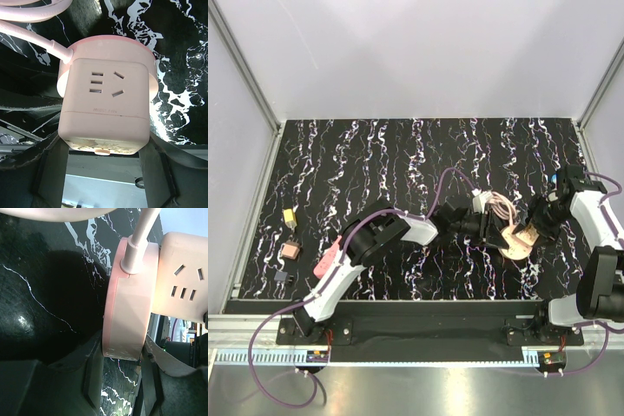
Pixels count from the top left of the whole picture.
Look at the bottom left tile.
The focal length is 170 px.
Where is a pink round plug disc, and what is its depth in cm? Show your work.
Pixel: (128, 301)
Edge pixels: (107, 295), (152, 303)
Span in pixels = sqrt((152 - 107)^2 + (303 - 295)^2) = 46 px
Actual span ≈ 2.8 cm
Distance = focal length * actual span / span in pixels = 170 * 2.8 / 46 = 10.3 cm
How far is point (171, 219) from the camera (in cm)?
42.1
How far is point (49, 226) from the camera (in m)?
0.111
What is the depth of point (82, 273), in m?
0.142
